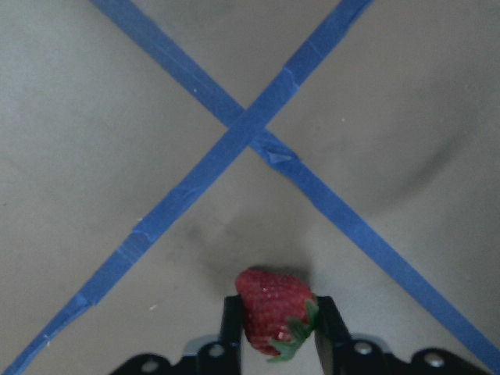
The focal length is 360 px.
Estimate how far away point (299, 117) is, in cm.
14.5
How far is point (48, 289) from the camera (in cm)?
15.7
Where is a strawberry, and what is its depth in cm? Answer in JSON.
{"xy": [280, 306], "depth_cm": 13.6}
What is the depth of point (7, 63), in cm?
13.4
